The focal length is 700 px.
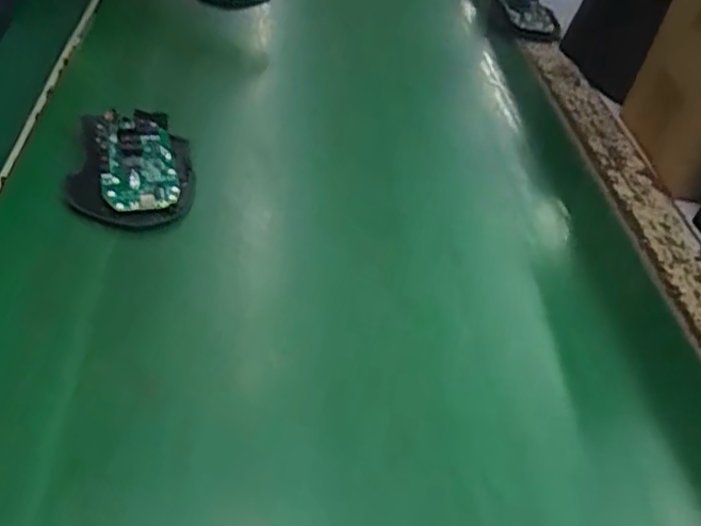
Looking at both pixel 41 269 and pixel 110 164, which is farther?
pixel 41 269

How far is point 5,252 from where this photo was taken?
0.839 m

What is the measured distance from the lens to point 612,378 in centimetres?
47.4

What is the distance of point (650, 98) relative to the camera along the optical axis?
2.062ft

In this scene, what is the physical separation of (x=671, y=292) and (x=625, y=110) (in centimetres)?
27.8

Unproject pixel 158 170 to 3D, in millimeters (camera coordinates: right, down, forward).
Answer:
(-128, -61, 463)

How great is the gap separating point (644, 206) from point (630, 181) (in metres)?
0.038

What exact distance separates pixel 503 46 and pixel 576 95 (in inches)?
9.50

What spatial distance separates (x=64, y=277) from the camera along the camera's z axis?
819mm

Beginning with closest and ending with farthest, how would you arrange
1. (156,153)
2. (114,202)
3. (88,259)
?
(114,202)
(156,153)
(88,259)

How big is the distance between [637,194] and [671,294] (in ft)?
0.420

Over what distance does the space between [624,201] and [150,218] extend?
0.345m

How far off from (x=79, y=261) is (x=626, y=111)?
61.7cm

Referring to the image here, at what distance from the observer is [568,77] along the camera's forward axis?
2.364ft

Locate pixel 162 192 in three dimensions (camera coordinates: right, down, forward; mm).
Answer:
(-119, -45, 441)

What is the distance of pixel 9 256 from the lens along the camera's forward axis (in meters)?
0.837

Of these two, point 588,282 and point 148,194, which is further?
point 588,282

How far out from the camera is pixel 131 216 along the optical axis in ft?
1.373

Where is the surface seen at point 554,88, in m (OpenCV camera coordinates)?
(0.212, -0.181, 0.724)

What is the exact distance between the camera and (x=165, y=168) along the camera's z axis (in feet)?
1.533

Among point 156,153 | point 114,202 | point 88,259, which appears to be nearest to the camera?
point 114,202

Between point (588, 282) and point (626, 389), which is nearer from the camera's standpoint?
point (626, 389)

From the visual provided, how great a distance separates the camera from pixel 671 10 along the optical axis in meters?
0.604
